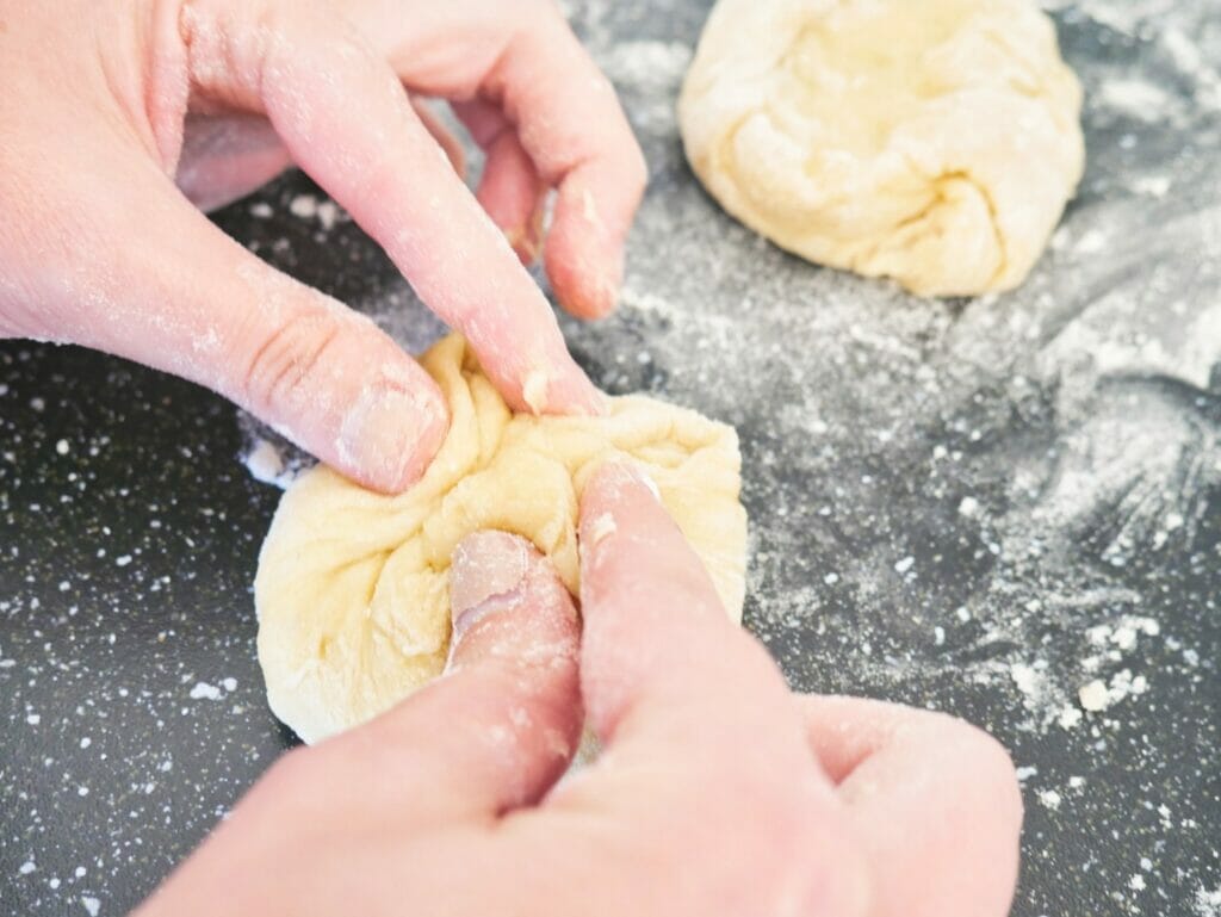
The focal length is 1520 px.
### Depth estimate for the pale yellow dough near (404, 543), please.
Around 242 mm.

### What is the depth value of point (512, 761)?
Around 185 mm.

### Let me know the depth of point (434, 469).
Around 239 mm.

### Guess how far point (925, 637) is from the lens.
Around 272 mm.

